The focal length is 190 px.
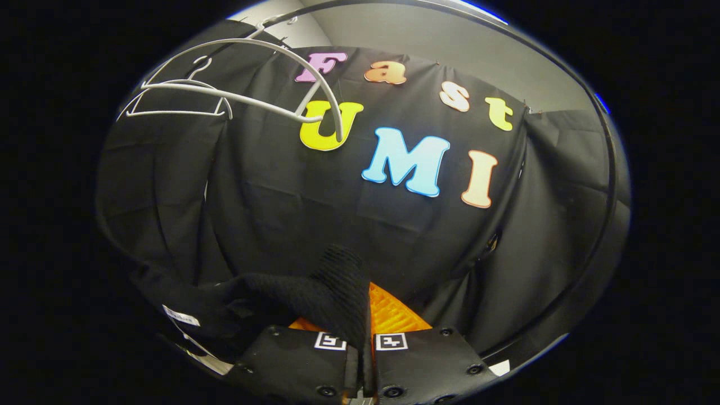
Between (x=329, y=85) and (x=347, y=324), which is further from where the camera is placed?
(x=329, y=85)

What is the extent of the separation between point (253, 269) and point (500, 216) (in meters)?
1.401

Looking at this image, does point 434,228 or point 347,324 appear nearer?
point 347,324

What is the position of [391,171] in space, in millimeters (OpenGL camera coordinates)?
(135, 175, -770)

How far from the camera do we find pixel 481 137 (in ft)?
2.256

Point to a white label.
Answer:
[181, 315]

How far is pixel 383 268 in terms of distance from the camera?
0.822 metres

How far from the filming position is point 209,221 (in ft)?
2.577

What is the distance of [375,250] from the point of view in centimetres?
81.9

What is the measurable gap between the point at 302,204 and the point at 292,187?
0.111 m

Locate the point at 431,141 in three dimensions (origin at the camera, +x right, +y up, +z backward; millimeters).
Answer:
(321, 335, -729)

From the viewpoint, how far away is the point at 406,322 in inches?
3.13

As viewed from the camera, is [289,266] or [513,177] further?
[289,266]

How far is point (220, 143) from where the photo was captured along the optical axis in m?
0.704

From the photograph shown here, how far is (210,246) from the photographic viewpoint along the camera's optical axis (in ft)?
2.488

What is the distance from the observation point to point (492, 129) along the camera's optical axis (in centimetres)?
67.3

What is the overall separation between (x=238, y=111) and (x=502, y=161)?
1415 mm

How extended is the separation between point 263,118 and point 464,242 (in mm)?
1239
